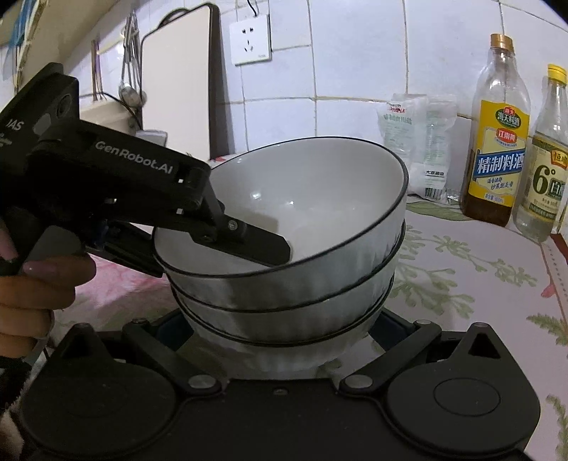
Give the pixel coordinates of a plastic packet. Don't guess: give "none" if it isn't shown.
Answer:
(419, 142)
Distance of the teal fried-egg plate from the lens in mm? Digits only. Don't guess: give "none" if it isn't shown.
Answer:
none
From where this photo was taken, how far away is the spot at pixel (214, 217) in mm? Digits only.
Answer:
113
